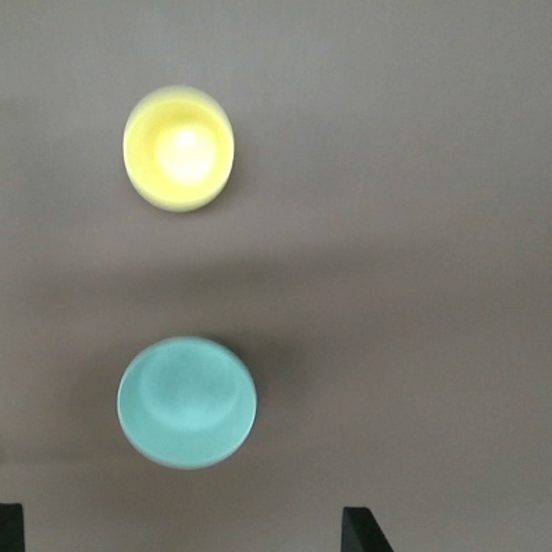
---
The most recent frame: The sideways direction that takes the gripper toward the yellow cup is left.
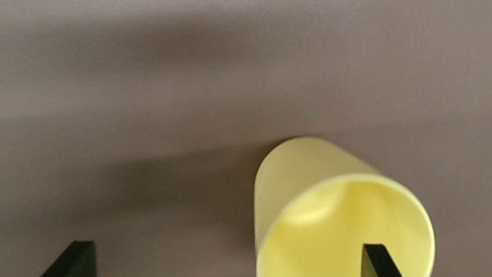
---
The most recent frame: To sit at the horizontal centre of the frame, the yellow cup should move left.
